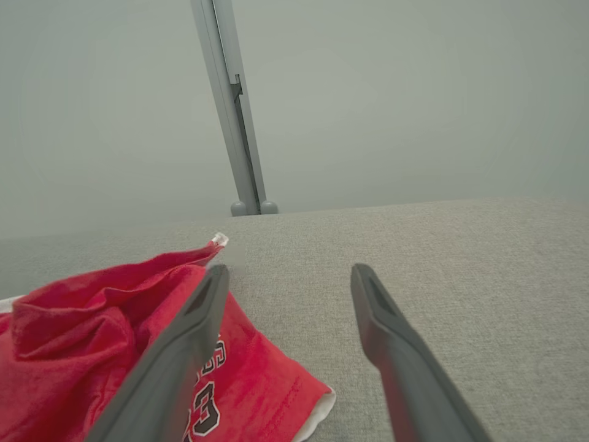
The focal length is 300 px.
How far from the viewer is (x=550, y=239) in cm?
28.3

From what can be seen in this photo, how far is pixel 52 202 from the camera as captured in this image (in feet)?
2.466

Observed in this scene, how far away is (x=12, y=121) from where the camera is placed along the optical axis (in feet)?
2.138

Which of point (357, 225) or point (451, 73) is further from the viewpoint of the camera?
point (451, 73)

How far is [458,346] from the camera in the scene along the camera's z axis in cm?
18.8

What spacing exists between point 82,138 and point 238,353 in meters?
0.711

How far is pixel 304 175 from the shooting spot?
2.228 ft

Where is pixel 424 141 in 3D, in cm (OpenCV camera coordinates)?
(25.8, -15.8, 62.6)

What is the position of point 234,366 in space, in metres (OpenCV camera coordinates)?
(-0.035, 0.084, 0.169)

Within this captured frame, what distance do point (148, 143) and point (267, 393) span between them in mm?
650

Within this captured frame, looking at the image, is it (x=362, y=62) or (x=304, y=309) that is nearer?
(x=304, y=309)

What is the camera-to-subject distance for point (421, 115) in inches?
23.72

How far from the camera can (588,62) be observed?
0.535 metres

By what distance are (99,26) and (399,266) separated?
66.9 centimetres

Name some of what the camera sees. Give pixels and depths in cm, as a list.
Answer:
- lettered leg [234,381]: 16.7 cm

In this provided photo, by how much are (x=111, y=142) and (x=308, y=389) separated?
28.05 inches

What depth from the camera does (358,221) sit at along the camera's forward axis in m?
0.353

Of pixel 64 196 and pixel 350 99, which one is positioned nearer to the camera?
pixel 350 99
